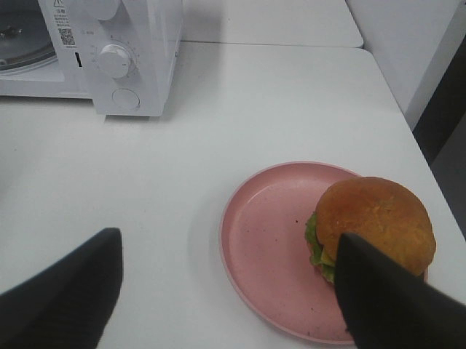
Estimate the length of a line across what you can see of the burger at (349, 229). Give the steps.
True size: about 11.2 cm
Opposite edges: (305, 233), (429, 222)
Size in the image = sqrt((429 - 305)^2 + (233 - 222)^2) = 124 px
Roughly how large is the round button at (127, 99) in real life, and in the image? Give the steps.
True size: about 3.5 cm
Opposite edges: (112, 99), (139, 99)
Size in the image = 139 - 112 = 27 px
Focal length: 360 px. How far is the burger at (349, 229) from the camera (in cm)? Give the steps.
Depth = focal length * true size / size in the image = 360 * 11.2 / 124 = 32.5 cm
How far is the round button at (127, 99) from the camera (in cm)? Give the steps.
Depth = focal length * true size / size in the image = 360 * 3.5 / 27 = 46.7 cm
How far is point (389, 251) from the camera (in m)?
0.298
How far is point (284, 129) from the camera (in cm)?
50.4
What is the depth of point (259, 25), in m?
0.700
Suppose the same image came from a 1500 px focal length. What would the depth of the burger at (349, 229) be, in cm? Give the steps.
Depth = focal length * true size / size in the image = 1500 * 11.2 / 124 = 135.5 cm
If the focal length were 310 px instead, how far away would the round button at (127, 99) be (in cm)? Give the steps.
Depth = focal length * true size / size in the image = 310 * 3.5 / 27 = 40.2 cm
